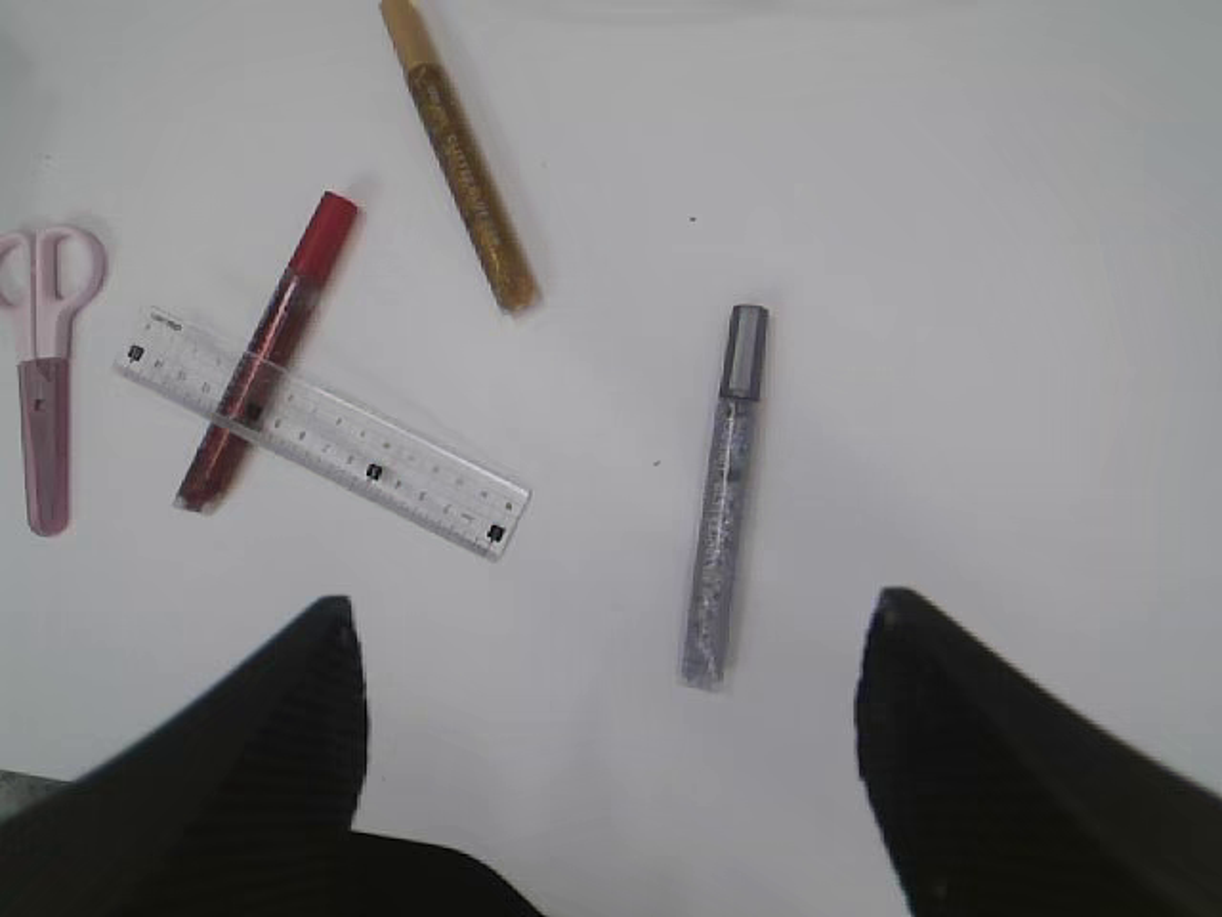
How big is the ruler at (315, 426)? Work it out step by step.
Actual size: about 15.9 cm
Edges: (132, 336), (515, 526)
Apparent size = sqrt((515 - 132)^2 + (526 - 336)^2) = 428 px
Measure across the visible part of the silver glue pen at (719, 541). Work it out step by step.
Actual size: about 12.8 cm
Edges: (700, 686), (751, 306)
Apparent size = sqrt((751 - 700)^2 + (686 - 306)^2) = 383 px
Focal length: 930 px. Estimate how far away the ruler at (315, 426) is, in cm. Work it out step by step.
Distance from the camera = focal length * actual size / apparent size = 930 * 15.9 / 428 = 34.5 cm
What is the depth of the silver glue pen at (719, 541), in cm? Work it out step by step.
Distance from the camera = focal length * actual size / apparent size = 930 * 12.8 / 383 = 31.1 cm
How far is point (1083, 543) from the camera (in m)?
0.30
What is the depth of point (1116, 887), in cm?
6.3
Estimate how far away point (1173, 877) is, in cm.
6.2
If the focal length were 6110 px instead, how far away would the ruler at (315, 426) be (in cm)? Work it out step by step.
Distance from the camera = focal length * actual size / apparent size = 6110 * 15.9 / 428 = 227.0 cm
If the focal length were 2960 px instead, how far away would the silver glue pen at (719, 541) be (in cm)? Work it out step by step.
Distance from the camera = focal length * actual size / apparent size = 2960 * 12.8 / 383 = 98.9 cm
